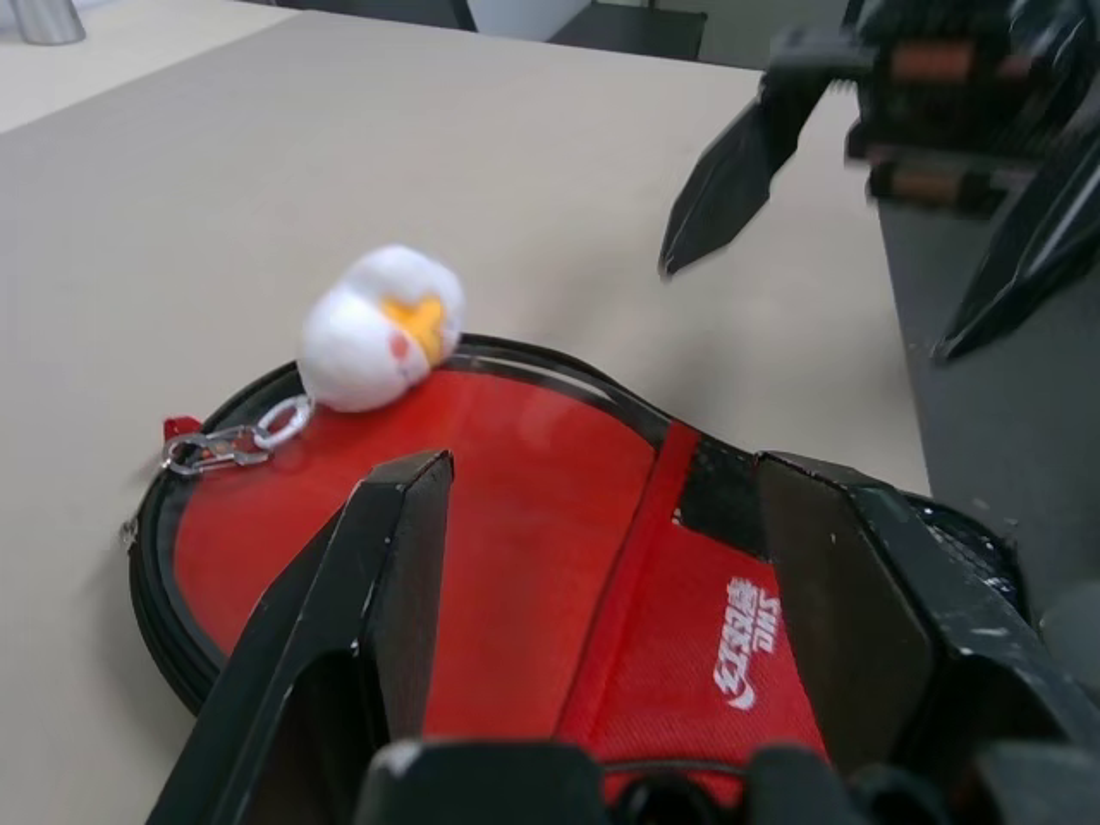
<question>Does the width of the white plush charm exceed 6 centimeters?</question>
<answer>nope</answer>
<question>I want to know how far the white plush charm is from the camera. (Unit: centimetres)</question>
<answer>23.6</answer>
